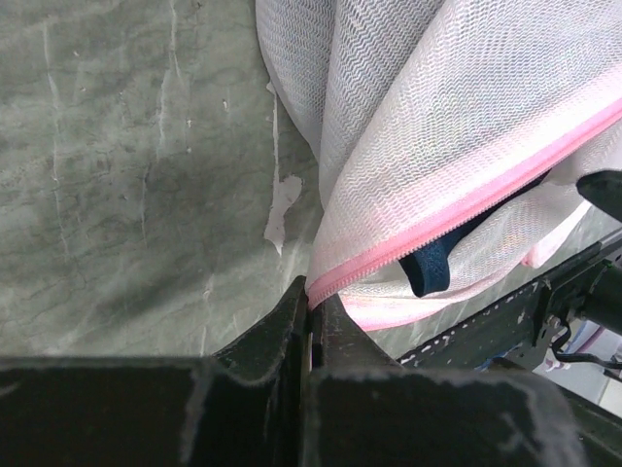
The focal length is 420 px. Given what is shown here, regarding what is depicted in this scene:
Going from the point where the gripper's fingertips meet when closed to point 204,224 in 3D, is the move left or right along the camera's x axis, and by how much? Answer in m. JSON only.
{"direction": "left", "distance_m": 0.041}

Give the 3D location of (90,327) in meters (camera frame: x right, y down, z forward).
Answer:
(-0.074, 0.032, 0.145)

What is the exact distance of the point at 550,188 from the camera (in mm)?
165

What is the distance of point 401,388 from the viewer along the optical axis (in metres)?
0.032

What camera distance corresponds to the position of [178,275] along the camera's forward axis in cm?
15.6

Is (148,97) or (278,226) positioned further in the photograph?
(278,226)

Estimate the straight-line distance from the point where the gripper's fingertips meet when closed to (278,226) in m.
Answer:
0.037

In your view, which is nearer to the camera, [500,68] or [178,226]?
[500,68]

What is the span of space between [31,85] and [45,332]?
0.246 ft

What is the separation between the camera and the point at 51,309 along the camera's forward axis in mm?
135

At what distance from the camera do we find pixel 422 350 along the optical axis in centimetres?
28.1

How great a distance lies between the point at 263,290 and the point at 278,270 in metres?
0.010

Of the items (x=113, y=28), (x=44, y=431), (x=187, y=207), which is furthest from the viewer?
(x=187, y=207)

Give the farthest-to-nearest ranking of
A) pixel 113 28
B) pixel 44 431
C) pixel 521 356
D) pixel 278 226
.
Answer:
pixel 521 356, pixel 278 226, pixel 113 28, pixel 44 431

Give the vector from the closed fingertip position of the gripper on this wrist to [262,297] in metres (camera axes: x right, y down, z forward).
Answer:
(-0.023, 0.009, 0.034)

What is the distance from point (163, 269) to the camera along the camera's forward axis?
15.2 centimetres

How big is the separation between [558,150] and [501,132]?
14 millimetres

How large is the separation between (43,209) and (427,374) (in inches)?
4.98

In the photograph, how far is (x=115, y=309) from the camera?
0.147 meters

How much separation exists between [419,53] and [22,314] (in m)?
0.135

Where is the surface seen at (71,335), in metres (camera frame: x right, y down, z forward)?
(-0.079, 0.034, 0.142)

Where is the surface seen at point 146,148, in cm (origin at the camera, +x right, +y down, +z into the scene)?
(-5.1, -2.7, 13.4)

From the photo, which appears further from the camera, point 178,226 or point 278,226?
point 278,226

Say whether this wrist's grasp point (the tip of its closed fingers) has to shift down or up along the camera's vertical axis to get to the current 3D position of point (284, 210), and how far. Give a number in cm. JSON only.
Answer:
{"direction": "up", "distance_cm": 2.8}

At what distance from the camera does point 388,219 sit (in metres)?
0.098

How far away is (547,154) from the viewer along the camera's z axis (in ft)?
0.319

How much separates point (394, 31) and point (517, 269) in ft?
0.918
